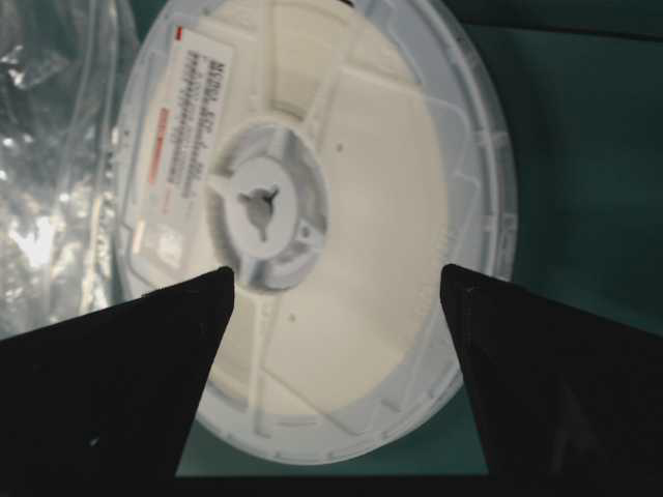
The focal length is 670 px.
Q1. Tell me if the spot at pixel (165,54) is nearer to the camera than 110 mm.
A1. no

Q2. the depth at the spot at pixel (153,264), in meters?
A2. 0.263 m

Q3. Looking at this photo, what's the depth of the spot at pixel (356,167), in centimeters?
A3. 19.7 cm

